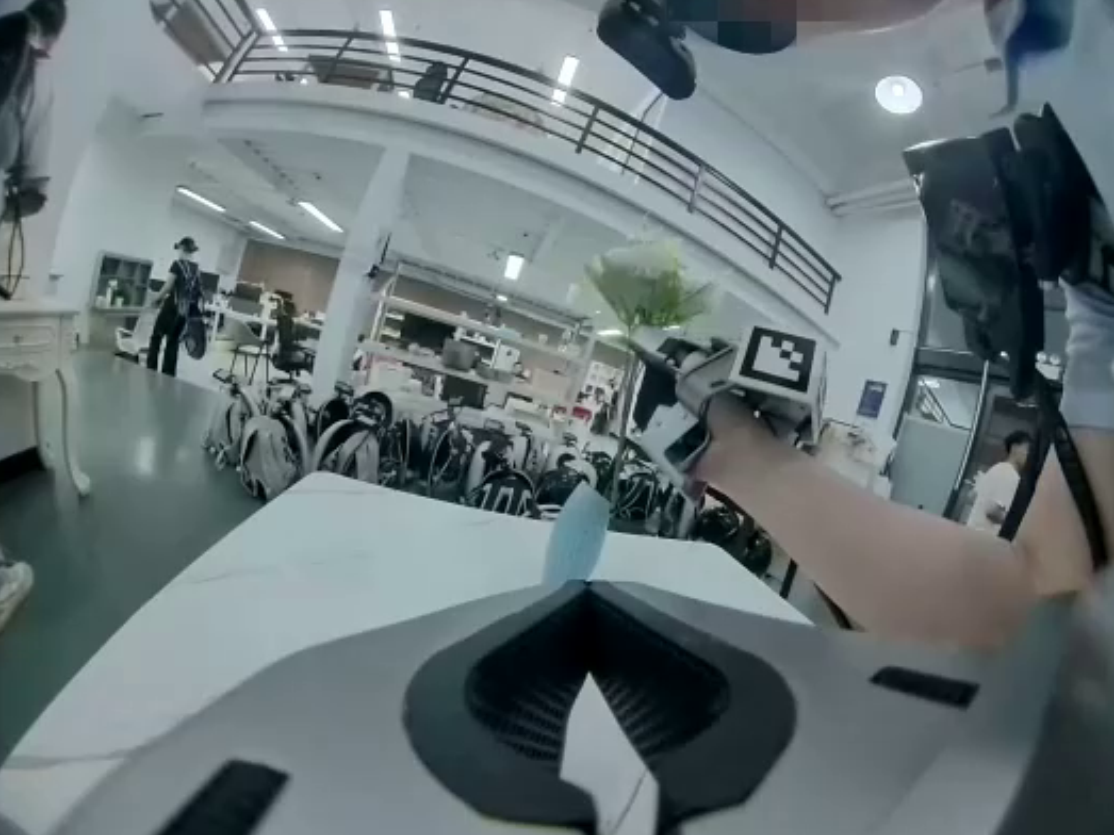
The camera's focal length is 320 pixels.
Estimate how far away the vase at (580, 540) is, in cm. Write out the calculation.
Real span ≈ 5.5 cm
Edge pixels: (552, 529), (601, 548)
Apparent span = √((601 - 552)² + (548 - 529)²) = 53 px
Distance from the camera = focal length × real span / apparent span = 320 × 5.5 / 53 = 33.2 cm
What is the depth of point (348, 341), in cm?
207.9
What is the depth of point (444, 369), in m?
2.444
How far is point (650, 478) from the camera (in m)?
2.560
